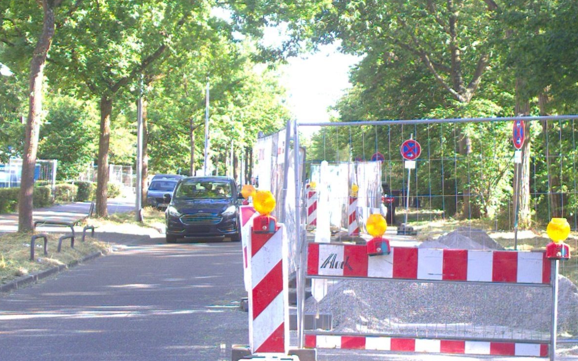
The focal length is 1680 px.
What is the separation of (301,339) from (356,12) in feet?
126

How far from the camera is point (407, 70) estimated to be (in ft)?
211

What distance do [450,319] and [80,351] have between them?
469cm

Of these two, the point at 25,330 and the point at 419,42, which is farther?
the point at 419,42

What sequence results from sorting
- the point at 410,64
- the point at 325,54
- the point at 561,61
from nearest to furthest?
1. the point at 561,61
2. the point at 325,54
3. the point at 410,64

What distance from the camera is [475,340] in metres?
16.5

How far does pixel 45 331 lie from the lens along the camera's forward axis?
57.6 ft

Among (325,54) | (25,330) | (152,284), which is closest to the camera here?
(25,330)

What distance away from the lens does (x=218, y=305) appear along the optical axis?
20.6m

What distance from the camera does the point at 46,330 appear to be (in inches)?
695

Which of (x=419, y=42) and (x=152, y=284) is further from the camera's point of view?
(x=419, y=42)

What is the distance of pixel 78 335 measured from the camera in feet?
55.7

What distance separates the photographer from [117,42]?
40.4 metres

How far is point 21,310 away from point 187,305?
2.04 m

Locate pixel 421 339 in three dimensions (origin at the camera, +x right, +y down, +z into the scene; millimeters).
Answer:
(1297, 1549, 16467)

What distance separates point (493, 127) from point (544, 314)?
41.4 m

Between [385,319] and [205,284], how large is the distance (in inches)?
283

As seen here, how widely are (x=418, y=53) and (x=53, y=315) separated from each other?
41.0 meters

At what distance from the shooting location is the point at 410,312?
1830cm

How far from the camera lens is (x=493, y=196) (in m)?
52.5

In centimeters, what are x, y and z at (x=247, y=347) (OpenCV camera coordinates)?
(-38, 154, 1555)

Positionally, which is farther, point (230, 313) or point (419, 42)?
point (419, 42)

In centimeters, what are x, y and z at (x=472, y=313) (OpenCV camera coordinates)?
(200, 145, 1838)
